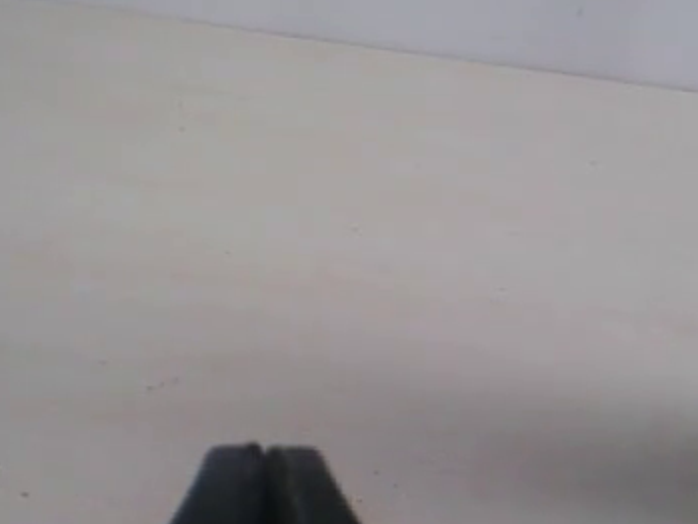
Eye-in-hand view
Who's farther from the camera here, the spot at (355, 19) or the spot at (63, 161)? The spot at (355, 19).
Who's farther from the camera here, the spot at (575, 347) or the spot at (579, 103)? The spot at (579, 103).
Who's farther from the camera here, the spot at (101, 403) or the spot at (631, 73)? The spot at (631, 73).
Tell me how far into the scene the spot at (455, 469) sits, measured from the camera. 37.1 cm.
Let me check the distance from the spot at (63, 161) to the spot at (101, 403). 17.3 cm.
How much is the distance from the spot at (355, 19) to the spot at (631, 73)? 19.6 cm.
